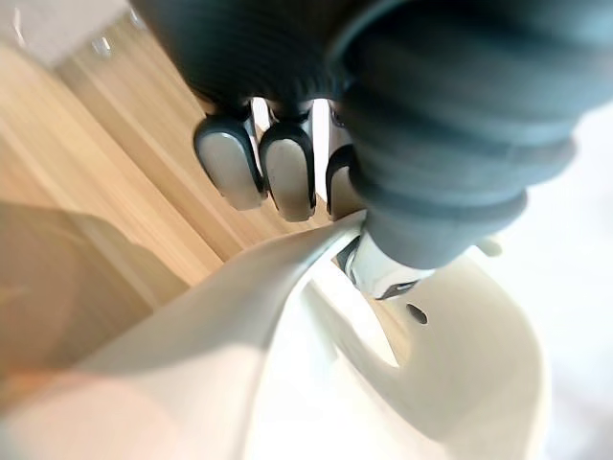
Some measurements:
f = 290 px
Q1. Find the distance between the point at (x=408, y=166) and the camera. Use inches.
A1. 2.1 in

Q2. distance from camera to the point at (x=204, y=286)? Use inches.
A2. 4.7 in

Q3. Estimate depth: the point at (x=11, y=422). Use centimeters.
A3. 10.5 cm

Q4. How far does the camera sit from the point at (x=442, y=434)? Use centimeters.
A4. 9.9 cm

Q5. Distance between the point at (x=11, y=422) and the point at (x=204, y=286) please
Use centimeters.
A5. 8.5 cm

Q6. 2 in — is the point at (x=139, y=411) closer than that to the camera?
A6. no

